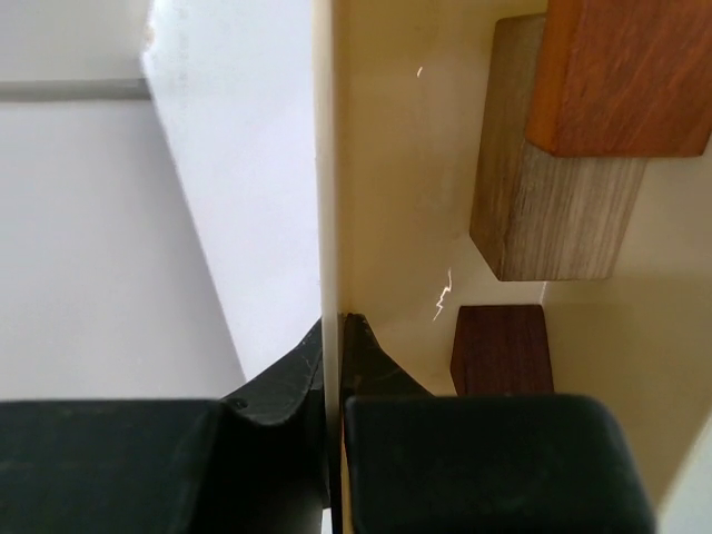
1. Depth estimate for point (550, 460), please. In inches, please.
about 1.2 in
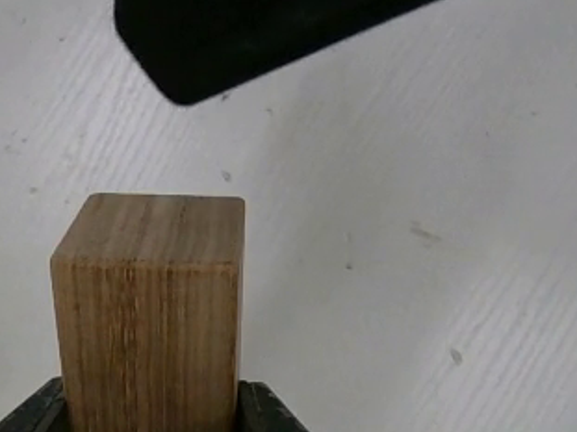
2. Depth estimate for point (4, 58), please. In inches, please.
about 11.9 in
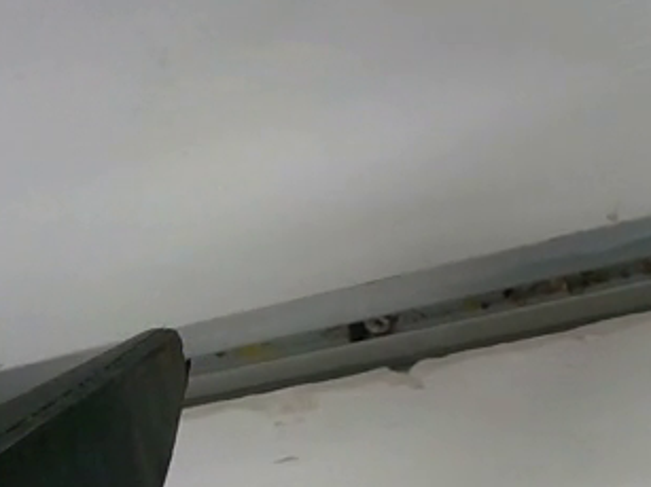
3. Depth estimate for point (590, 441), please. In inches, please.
about 11.1 in
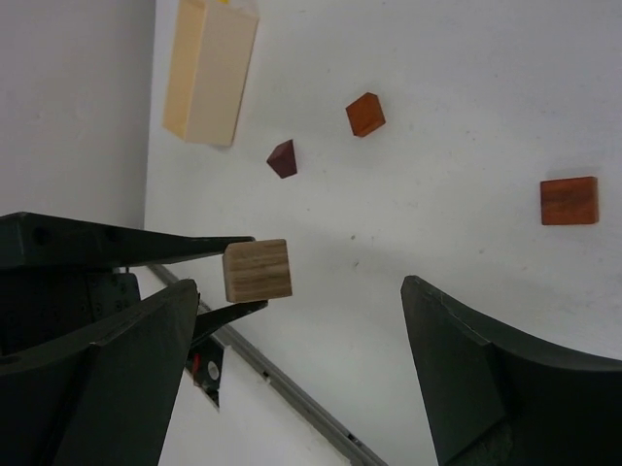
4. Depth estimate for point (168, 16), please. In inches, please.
about 25.2 in
